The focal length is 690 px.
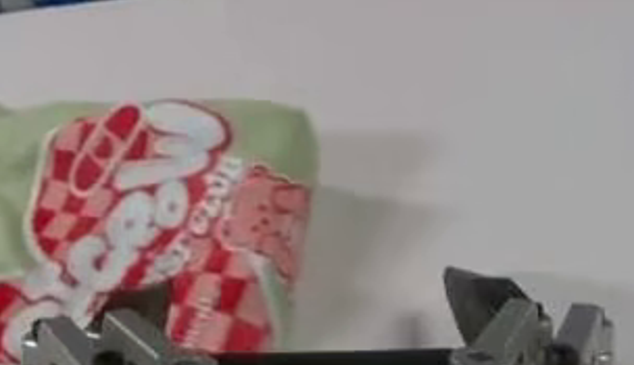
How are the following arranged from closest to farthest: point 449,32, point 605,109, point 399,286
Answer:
point 399,286 < point 605,109 < point 449,32

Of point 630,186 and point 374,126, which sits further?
point 374,126

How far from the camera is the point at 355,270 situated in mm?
262

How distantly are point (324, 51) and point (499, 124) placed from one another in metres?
0.122

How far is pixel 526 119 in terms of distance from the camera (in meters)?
0.302

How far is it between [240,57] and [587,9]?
19.0 cm

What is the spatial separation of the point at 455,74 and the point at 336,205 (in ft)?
0.327

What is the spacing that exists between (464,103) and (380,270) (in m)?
0.102

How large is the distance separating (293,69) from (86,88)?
13.3cm

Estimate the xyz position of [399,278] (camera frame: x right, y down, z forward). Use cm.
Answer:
(2.9, 3.4, 25.3)

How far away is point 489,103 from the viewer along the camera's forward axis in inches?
12.39

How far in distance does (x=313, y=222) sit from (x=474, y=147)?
0.075 metres

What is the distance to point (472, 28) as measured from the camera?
367mm

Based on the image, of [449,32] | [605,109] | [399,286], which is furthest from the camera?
[449,32]

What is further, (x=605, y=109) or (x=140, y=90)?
(x=140, y=90)

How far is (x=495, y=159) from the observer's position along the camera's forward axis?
0.940 ft

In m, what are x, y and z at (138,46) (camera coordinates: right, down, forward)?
(-0.116, -0.088, 0.443)

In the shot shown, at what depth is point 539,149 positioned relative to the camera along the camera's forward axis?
0.285 metres

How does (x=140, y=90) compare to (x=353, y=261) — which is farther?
(x=140, y=90)

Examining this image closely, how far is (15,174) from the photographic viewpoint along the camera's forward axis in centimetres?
35.0

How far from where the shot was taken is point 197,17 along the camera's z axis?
456 millimetres

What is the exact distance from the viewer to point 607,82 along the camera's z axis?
30.8 centimetres

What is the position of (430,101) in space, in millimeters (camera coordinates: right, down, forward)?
(53, -39, 326)
